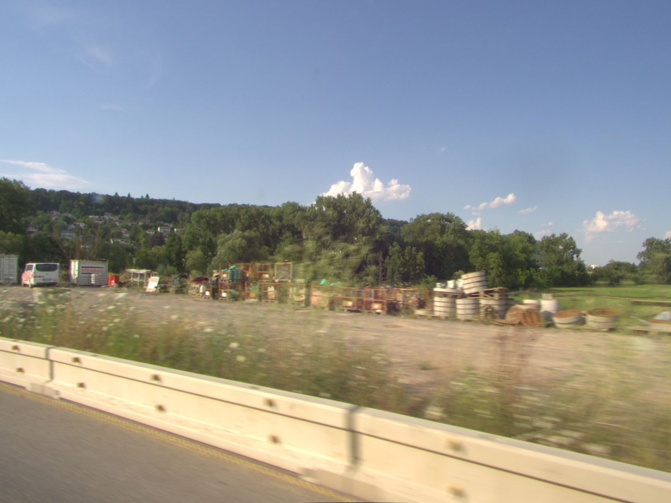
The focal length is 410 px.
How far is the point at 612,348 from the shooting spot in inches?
323

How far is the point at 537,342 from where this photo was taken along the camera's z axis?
900 cm

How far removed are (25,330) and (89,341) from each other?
6.21ft

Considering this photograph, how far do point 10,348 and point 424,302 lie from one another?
45.9 feet

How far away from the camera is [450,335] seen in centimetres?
995

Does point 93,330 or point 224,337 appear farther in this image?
point 224,337

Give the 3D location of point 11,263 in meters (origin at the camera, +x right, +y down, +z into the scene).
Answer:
(-29.67, 1.06, 39.18)

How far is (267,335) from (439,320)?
610 cm

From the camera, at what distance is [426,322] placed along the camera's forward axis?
1273cm

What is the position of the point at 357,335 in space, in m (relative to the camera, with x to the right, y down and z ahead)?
(0.56, 1.99, 10.11)

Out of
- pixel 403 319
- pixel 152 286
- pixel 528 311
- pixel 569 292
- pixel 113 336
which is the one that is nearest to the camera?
pixel 113 336

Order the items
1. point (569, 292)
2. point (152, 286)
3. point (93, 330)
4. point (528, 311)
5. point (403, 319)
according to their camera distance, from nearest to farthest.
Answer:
point (93, 330) < point (528, 311) < point (403, 319) < point (569, 292) < point (152, 286)

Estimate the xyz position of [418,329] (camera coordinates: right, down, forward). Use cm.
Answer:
(233, 209, 1137)

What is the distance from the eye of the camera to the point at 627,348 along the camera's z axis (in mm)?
8248

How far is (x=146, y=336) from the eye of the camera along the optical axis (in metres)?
5.05

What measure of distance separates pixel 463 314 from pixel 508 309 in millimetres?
1608

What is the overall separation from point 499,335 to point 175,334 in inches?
305

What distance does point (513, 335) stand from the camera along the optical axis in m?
10.0

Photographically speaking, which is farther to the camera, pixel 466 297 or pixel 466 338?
pixel 466 297

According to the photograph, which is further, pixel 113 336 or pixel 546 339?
pixel 546 339

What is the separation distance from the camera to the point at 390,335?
10.1 m

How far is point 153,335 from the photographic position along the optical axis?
502cm

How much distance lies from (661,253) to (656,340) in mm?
7860
